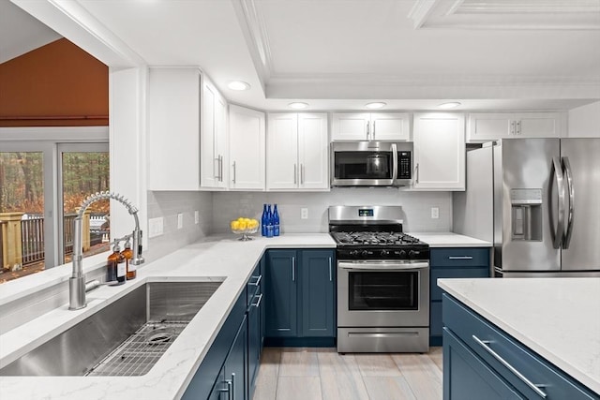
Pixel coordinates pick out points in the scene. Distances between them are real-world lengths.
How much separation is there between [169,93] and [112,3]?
2.50 ft

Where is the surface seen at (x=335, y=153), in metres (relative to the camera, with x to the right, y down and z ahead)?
(0.33, -0.44, 3.31)

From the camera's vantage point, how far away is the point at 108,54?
1.92 metres

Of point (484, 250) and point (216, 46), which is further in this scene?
point (484, 250)

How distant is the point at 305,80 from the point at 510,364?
8.17 feet

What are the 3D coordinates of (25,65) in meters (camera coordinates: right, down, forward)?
(-2.19, -1.08, 2.84)

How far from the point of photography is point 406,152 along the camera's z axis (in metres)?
3.33

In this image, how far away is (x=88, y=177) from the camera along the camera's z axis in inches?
116

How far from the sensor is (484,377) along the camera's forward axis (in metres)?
1.27

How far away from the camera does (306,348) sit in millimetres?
3051

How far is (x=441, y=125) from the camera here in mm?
3387

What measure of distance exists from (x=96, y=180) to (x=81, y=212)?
6.06 ft

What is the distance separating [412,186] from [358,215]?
616mm

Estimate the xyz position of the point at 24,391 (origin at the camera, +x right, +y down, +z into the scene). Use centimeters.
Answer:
(-63, 44, 81)

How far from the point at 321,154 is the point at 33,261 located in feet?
8.56

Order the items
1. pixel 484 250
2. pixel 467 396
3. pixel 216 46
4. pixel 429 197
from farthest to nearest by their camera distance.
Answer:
pixel 429 197, pixel 484 250, pixel 216 46, pixel 467 396

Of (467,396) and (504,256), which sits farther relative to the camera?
(504,256)

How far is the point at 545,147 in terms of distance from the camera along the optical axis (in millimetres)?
2781

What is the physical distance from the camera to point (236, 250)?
8.72 ft

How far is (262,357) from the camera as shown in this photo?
9.52ft

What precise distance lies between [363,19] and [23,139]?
279cm

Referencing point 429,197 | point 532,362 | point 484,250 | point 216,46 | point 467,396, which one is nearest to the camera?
point 532,362

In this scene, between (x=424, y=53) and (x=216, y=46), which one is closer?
(x=216, y=46)
